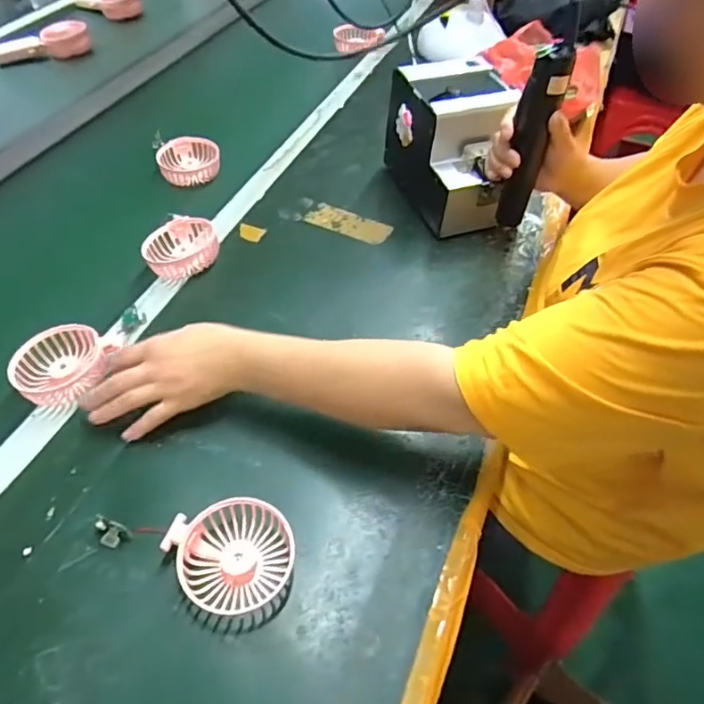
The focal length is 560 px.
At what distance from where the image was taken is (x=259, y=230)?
721 millimetres

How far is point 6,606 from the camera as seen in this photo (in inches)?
17.21

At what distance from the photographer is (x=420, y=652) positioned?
0.43m

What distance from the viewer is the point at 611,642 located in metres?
1.06

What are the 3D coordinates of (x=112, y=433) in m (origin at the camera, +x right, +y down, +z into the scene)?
(-0.227, 0.077, 0.532)

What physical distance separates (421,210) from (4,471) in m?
0.57

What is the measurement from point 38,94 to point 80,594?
38.38 inches

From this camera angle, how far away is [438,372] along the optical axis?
0.43 meters

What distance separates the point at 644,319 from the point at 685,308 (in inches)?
1.00

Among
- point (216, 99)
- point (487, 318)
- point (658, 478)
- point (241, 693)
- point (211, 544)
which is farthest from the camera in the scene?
point (216, 99)

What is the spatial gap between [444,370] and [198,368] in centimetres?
21.5

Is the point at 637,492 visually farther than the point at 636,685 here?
No

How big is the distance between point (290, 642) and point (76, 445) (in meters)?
0.27

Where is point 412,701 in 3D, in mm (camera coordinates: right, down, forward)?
(44, 254, 407)

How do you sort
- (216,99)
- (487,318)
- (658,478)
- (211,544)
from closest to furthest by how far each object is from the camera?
1. (211,544)
2. (658,478)
3. (487,318)
4. (216,99)

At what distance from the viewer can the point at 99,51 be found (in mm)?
1143

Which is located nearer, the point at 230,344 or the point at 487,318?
the point at 230,344

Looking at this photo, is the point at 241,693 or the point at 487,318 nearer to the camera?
the point at 241,693

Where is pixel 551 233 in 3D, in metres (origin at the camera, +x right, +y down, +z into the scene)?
(0.260, -0.155, 0.732)

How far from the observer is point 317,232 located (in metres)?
0.73

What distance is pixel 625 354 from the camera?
1.250 feet

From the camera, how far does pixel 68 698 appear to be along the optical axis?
1.315 feet

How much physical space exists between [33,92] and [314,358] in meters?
0.94
